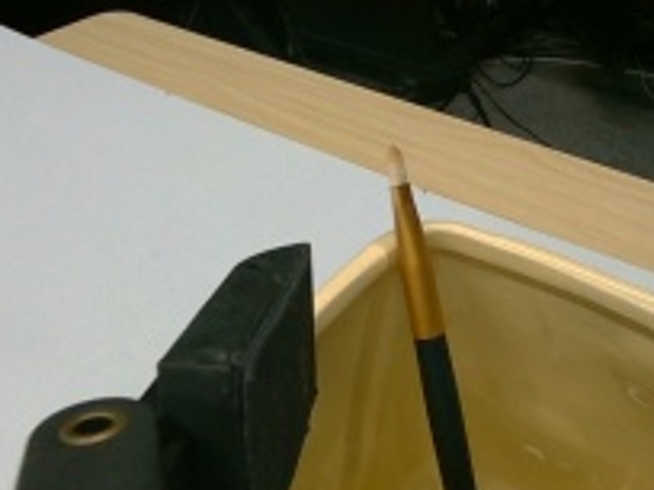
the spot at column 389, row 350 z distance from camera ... 173mm
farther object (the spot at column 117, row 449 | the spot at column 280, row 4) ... the spot at column 280, row 4
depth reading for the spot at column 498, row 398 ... 184mm
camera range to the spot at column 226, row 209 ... 366mm
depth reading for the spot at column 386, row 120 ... 458mm
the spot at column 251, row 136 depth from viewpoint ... 420mm
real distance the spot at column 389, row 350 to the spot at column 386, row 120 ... 306mm
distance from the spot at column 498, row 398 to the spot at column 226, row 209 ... 215mm
